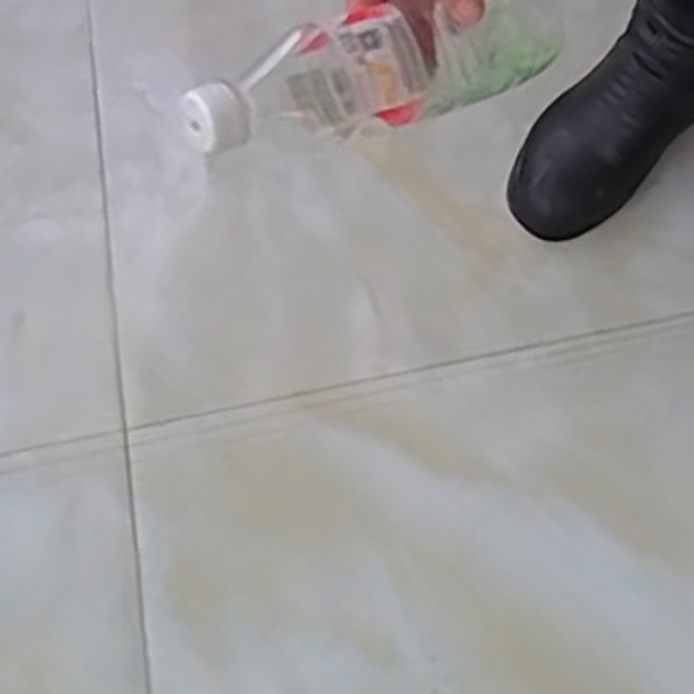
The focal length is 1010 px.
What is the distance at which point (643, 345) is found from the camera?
0.704 metres

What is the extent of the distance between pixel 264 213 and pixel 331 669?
335 millimetres

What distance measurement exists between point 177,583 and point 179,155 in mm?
332

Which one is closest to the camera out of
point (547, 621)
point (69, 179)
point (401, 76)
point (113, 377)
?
point (401, 76)

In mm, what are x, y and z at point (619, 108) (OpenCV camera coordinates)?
(200, -174, 720)

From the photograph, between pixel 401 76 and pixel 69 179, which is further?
pixel 69 179

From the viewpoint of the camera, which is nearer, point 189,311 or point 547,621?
point 547,621

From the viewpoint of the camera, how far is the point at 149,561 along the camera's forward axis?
670 millimetres

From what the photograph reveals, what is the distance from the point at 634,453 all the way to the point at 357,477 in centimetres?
18.9

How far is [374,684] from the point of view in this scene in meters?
0.635

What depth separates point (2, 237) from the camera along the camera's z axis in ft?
2.602

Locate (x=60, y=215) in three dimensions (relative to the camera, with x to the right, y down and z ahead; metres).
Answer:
(-0.219, -0.103, 0.795)

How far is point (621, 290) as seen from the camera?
724 millimetres

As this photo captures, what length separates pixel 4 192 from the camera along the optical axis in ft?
2.652

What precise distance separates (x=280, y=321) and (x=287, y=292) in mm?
25

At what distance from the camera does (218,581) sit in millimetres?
664

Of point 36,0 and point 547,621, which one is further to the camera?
point 36,0

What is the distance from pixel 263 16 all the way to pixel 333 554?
0.446m

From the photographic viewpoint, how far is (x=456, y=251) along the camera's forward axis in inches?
29.83

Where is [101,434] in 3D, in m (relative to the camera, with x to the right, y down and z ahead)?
(-0.165, 0.058, 0.709)

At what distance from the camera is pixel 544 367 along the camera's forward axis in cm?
70.3

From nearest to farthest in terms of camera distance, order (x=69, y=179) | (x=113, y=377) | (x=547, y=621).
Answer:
(x=547, y=621) → (x=113, y=377) → (x=69, y=179)

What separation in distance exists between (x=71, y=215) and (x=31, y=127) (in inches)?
3.81
